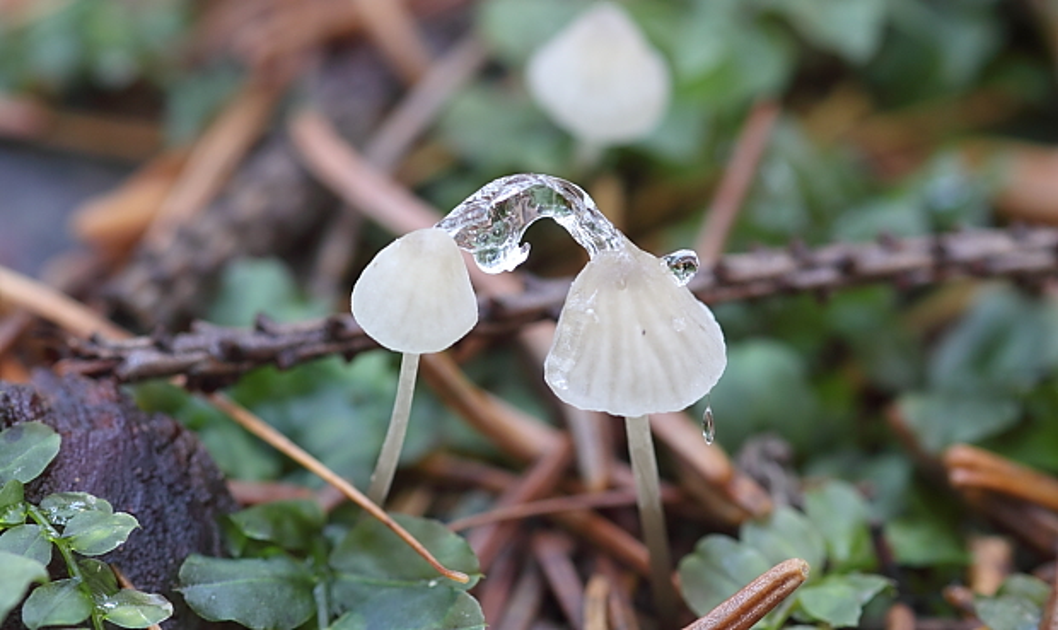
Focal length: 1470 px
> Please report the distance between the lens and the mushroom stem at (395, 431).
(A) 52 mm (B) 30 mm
A
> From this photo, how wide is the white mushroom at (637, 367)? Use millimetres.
6 mm
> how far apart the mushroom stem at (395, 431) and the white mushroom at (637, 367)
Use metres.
0.010 m
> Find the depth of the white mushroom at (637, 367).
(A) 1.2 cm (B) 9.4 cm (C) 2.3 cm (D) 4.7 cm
D
